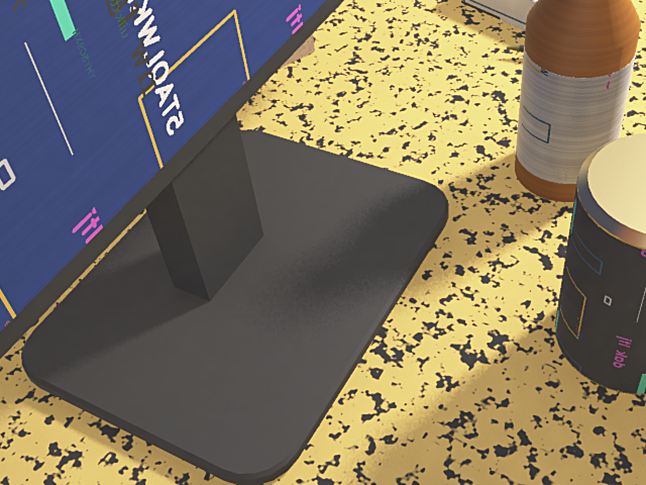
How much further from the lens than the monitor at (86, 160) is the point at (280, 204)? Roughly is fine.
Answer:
It's 0.18 m farther away.
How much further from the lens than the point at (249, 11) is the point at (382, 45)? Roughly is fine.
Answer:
It's 0.24 m farther away.
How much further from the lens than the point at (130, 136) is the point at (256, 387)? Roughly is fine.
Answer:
It's 0.07 m farther away.
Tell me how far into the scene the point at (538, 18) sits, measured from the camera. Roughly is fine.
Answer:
The depth is 0.44 m.
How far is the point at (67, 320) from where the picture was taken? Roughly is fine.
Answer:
It's about 0.47 m away.
